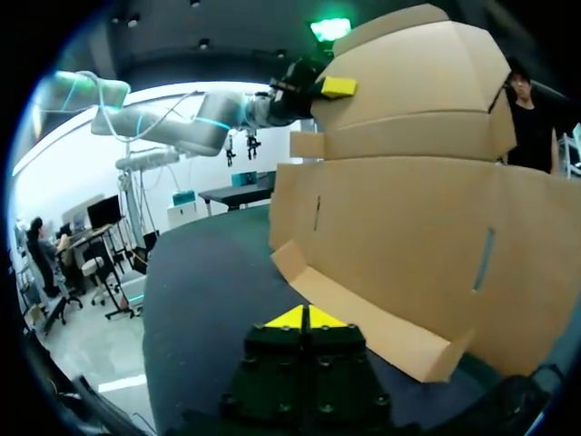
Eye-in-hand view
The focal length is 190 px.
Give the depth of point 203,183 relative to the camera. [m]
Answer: approximately 2.616 m
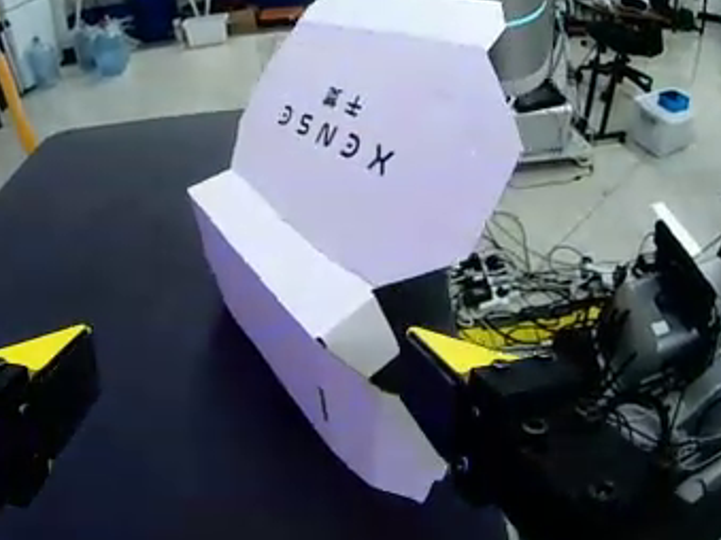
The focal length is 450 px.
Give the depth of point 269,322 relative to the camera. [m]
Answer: approximately 0.291 m
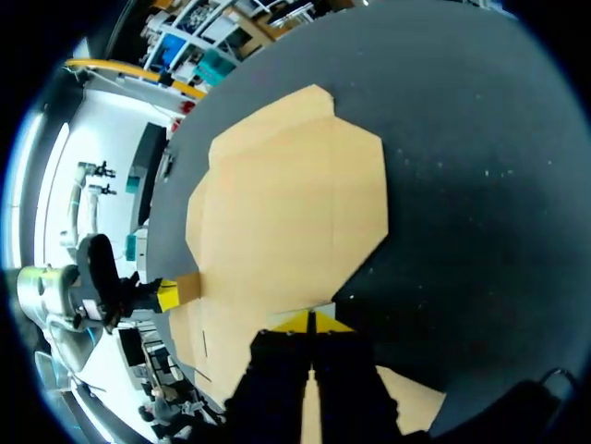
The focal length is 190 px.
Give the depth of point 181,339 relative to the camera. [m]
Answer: approximately 0.234 m
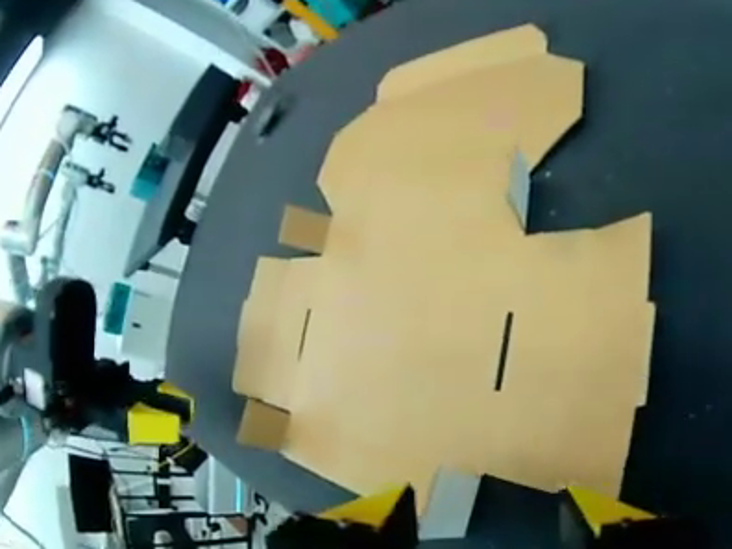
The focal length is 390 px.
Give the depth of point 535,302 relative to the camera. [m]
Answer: approximately 0.195 m
